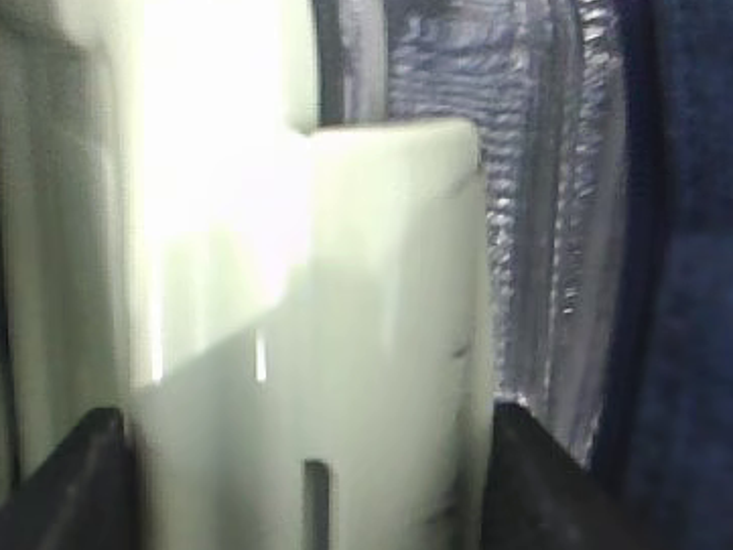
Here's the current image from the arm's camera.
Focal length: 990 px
Q1. At what distance from the camera does point column 457, row 187 appear in centimeters? A rough figure will do. Say it as you would aloud.
A1. Ten centimetres

Q2. At what distance from the camera does the pale green lunch box at column 185, row 216 appear in centimeters? A rough figure will do. Say it as you would aloud.
A2. Nine centimetres

Q3. At what distance from the camera does point column 289, row 98 appear in centimeters? A rough figure will do. Say it as you would aloud.
A3. Nine centimetres

Q4. At what distance from the camera does point column 271, row 118 appear in centimeters? A rough figure will do. Say it as you would aloud.
A4. Nine centimetres

Q5. At what distance from the camera does point column 106, row 496 appear in centimeters? A rough figure will do. Say it as you would aloud.
A5. Ten centimetres

